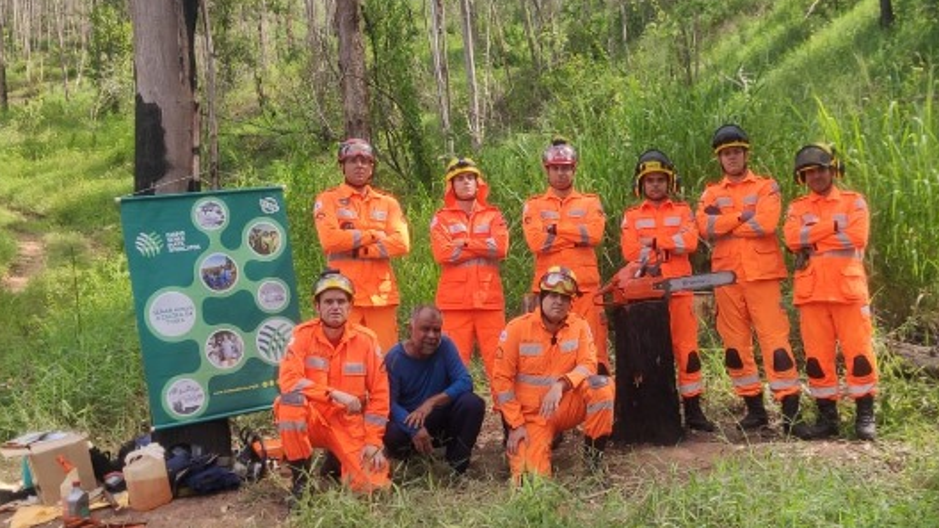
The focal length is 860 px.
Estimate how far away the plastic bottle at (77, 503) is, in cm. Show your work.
Edges: (77, 481), (77, 520)
Real span ≈ 18.5 cm
Span in the image = 520 − 481 = 39 px
Depth = focal length × real span ÷ span in the image = 860 × 18.5 ÷ 39 = 407.9 cm
